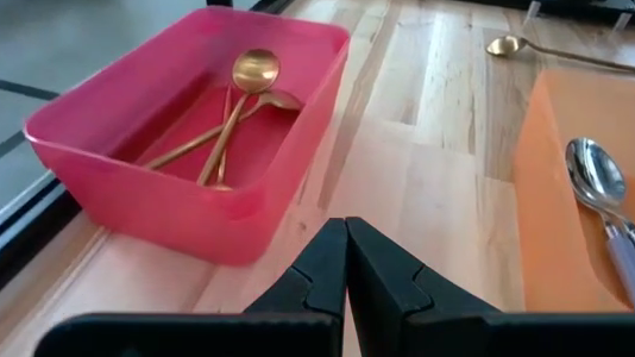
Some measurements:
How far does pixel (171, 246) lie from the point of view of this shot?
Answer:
about 0.209 m
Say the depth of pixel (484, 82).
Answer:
about 0.371 m
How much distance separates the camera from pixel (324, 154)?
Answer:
about 0.280 m
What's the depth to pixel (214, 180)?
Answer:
about 0.245 m
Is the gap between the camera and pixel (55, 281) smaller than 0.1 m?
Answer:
no
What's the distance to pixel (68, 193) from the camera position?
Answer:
about 0.218 m
